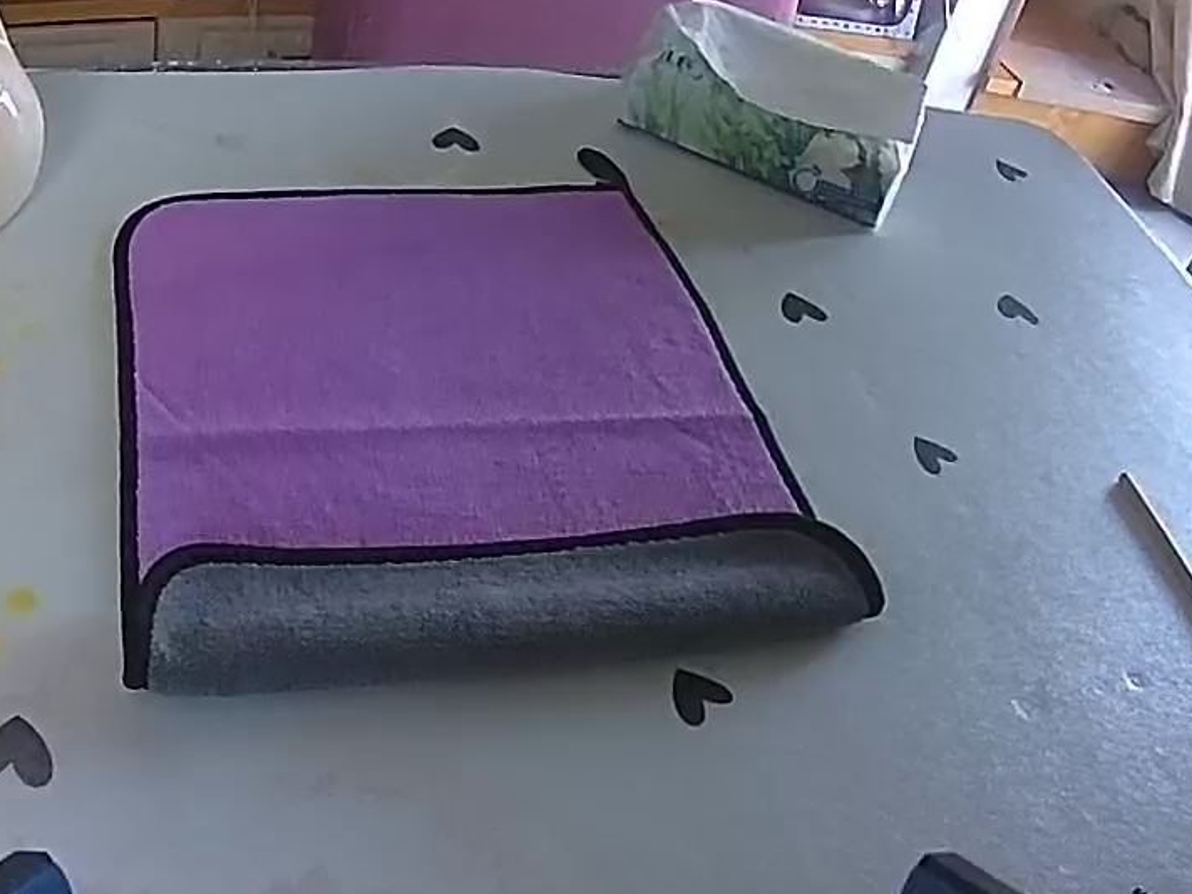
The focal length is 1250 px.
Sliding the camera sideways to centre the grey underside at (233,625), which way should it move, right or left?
left
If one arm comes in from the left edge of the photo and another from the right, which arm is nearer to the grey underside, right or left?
left
